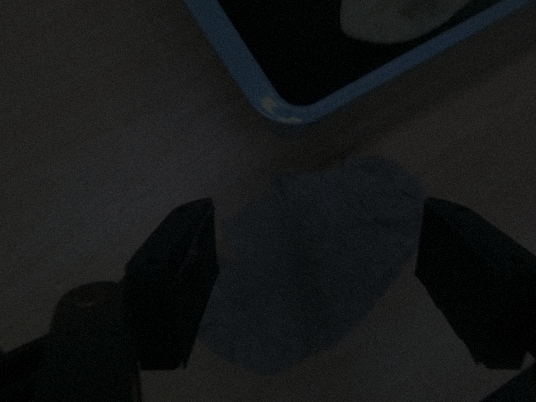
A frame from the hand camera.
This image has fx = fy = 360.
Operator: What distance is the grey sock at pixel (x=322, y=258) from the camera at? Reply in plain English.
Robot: Along the camera's viewing axis, the grey sock at pixel (x=322, y=258) is 0.207 metres out.
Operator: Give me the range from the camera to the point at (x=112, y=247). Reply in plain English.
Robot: The distance from the camera to the point at (x=112, y=247) is 0.208 metres.
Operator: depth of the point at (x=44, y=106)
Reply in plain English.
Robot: The distance between the lens and the point at (x=44, y=106) is 0.208 metres.
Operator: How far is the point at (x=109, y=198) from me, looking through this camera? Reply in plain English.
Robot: The depth of the point at (x=109, y=198) is 0.209 metres.
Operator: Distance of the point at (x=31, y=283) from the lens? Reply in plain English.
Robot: Along the camera's viewing axis, the point at (x=31, y=283) is 0.204 metres out.
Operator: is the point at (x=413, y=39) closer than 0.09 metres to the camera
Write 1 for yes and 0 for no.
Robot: 0
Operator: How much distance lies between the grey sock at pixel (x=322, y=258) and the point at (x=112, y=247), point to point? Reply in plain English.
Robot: The Euclidean distance from the grey sock at pixel (x=322, y=258) to the point at (x=112, y=247) measures 0.119 metres.
